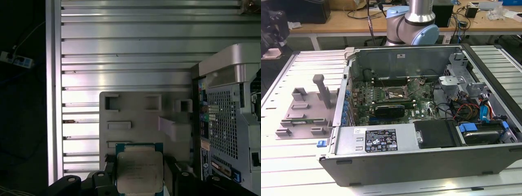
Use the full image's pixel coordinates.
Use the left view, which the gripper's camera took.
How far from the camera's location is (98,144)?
0.388m

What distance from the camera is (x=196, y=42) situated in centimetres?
39.9

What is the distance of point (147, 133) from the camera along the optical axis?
0.385 meters

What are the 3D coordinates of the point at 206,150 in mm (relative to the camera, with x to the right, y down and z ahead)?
(168, 109, 352)

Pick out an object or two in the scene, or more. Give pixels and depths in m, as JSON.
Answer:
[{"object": "grey tray", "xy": [134, 107], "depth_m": 0.385}, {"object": "case", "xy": [228, 123], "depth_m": 0.273}, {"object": "table", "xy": [122, 53], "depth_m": 0.396}, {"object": "cpu", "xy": [139, 171], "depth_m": 0.148}]

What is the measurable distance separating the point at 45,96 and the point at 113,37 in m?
0.975

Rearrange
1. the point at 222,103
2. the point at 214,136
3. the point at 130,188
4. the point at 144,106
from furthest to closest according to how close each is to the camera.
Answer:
the point at 144,106, the point at 214,136, the point at 222,103, the point at 130,188

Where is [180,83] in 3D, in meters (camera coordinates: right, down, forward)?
(0.125, -0.041, 0.396)

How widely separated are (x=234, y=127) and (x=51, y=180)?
0.406 metres

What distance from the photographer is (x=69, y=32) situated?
0.391m

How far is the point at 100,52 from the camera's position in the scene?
393 mm

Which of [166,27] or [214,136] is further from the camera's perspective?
[166,27]

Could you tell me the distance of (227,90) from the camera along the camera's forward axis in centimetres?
27.3

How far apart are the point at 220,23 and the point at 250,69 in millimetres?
233

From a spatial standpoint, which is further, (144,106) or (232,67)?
(144,106)

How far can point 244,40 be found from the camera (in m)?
0.404

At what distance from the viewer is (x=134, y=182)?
0.148 meters

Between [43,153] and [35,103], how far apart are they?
36.9cm
